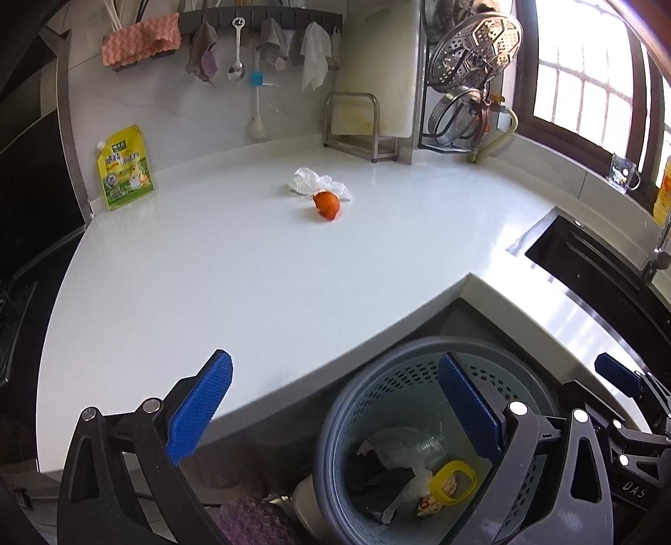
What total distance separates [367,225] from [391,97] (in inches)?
13.79

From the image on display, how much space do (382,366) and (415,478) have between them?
243mm

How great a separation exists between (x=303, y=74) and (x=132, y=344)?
701mm

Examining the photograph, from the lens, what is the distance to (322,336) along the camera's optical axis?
7.50 inches

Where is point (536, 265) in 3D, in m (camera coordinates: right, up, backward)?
(0.270, 0.021, -0.269)

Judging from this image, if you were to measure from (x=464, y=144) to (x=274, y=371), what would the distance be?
766 mm

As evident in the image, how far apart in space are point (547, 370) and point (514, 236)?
214mm

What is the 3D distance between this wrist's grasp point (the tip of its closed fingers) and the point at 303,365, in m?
0.052

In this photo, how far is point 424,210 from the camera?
1.193ft

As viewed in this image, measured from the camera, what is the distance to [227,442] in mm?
166

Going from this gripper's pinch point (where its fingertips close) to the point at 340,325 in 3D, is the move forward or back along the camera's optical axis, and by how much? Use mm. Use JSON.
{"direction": "forward", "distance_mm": 68}

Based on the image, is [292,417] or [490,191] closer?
[292,417]

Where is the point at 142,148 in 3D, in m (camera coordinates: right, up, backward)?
(-0.440, 0.301, -0.403)

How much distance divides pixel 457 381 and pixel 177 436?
0.104 metres

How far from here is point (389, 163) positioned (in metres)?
0.564

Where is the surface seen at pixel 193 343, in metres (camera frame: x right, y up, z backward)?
(-0.113, -0.050, -0.178)

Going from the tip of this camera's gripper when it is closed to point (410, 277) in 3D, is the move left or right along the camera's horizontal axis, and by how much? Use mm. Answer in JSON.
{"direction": "right", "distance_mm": 73}

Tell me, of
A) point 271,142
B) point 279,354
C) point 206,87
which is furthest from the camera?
point 271,142

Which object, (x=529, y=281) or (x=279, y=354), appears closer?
(x=279, y=354)

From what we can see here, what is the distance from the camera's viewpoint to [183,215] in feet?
1.149

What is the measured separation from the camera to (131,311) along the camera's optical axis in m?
0.198

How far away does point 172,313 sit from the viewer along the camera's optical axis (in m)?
0.200

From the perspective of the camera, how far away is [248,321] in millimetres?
198

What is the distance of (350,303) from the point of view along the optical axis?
0.713 feet

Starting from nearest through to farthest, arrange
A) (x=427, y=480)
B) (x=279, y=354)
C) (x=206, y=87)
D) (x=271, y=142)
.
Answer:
(x=279, y=354), (x=427, y=480), (x=206, y=87), (x=271, y=142)

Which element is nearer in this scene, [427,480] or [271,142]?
[427,480]

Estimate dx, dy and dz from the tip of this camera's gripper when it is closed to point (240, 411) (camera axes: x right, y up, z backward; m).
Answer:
(-0.063, -0.052, -0.015)
